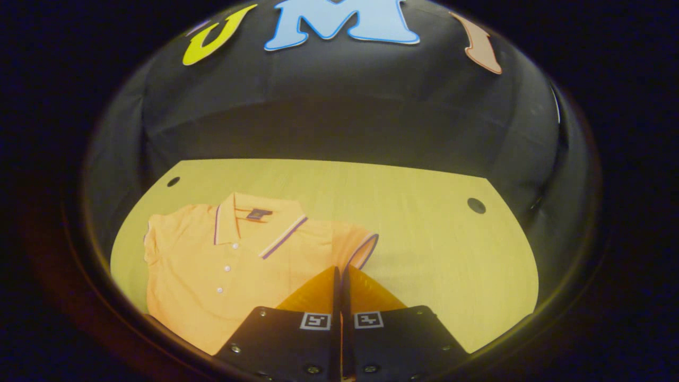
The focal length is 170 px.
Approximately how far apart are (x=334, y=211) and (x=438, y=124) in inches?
12.73

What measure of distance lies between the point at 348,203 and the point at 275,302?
0.697 ft

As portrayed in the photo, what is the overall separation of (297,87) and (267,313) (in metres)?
0.406

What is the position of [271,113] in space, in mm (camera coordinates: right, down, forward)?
(-162, -218, 331)

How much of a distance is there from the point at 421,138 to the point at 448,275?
0.328 meters

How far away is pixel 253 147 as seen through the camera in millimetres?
398

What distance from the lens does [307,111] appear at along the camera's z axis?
1.074 feet

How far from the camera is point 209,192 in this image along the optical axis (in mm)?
310

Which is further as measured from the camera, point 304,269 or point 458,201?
point 458,201

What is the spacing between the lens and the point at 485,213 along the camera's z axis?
0.274 m

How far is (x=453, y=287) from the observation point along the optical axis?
6.56 inches

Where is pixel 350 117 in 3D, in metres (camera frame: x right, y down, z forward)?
(0.021, -0.191, 0.332)

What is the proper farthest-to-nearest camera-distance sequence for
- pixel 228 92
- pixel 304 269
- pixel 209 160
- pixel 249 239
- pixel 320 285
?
pixel 209 160 → pixel 228 92 → pixel 249 239 → pixel 304 269 → pixel 320 285

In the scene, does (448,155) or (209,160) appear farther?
(209,160)

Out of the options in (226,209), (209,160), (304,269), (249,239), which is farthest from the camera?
(209,160)

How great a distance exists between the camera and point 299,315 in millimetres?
64

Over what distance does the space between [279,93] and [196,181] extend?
0.340m

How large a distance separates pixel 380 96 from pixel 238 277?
0.438 meters

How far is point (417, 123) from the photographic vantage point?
0.322 meters

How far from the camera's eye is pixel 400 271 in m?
0.198

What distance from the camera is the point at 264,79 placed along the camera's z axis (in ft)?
0.892

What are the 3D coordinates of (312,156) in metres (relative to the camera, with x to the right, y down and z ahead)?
(-0.070, -0.110, 0.407)

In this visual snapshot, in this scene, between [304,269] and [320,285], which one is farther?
[304,269]
